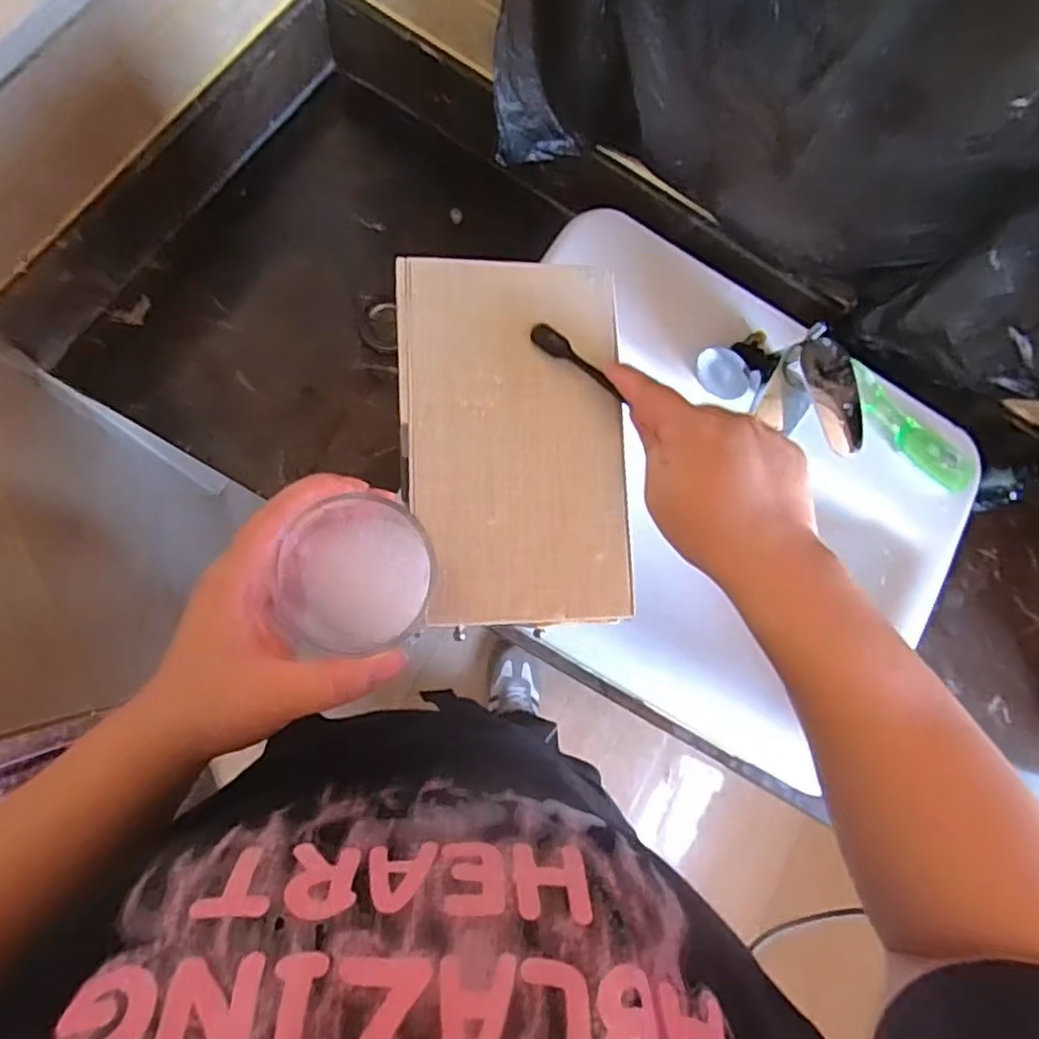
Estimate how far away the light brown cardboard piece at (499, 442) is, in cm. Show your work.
Opposite edges: (501, 262), (523, 625)
True size ≈ 21.9 cm
Size in the image = √((523 − 501)² + (625 − 262)²) = 364 px
Focal length ≈ 670 px
Depth = focal length × true size / size in the image = 670 × 21.9 / 364 = 40.3 cm
